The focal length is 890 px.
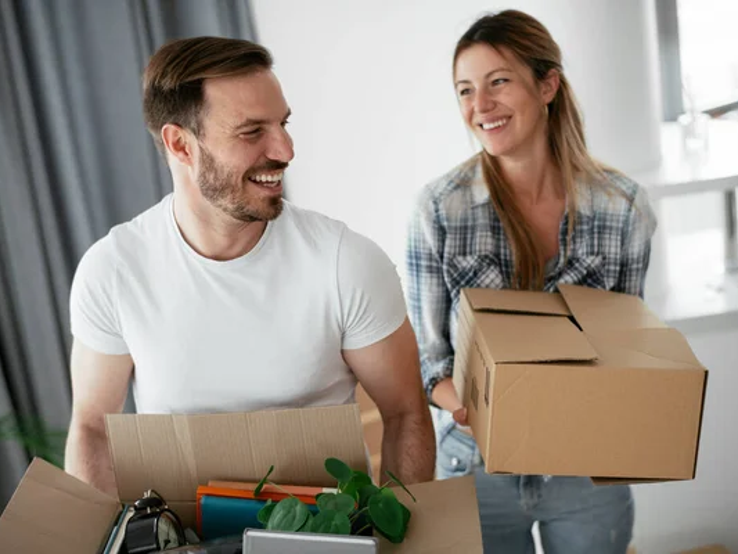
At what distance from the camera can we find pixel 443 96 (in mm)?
2807

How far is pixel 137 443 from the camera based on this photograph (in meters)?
1.22

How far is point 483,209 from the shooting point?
1.64 m

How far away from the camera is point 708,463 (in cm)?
215

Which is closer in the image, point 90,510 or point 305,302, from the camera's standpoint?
point 90,510

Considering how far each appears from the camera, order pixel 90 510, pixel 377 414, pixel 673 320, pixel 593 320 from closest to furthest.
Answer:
pixel 90 510 < pixel 593 320 < pixel 673 320 < pixel 377 414

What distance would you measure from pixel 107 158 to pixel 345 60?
0.80 m

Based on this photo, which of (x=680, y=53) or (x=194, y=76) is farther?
(x=680, y=53)

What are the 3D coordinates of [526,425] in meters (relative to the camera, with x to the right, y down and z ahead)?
(0.22, 0.21, 1.24)

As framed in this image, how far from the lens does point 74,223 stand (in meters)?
2.34

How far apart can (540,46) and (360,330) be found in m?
0.63

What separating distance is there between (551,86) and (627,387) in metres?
0.66

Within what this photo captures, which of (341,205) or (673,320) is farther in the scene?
(341,205)

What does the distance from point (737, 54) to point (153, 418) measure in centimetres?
239

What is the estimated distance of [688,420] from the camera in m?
1.24

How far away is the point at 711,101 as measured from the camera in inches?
112

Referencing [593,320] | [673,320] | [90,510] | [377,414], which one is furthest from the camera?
[377,414]

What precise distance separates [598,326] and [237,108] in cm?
64

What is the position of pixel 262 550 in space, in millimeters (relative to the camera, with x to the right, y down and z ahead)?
(-116, 299, 972)

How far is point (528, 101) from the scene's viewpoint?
63.5 inches

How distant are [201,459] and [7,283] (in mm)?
1333

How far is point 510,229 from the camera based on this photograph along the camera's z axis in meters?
1.63

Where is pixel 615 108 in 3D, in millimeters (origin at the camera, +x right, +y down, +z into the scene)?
(581, -396, 2111)
